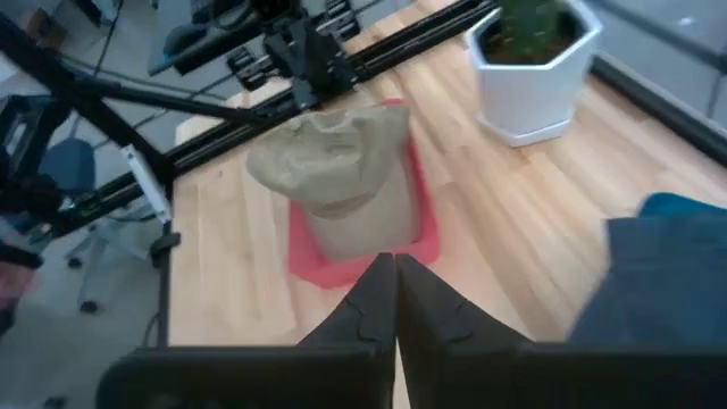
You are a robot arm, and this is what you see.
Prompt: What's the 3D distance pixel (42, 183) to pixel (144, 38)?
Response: 377 cm

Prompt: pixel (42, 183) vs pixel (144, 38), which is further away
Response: Pixel (144, 38)

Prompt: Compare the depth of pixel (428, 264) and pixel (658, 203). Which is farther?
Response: Pixel (428, 264)

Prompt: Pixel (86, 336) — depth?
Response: 167 cm

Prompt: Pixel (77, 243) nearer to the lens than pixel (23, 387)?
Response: No

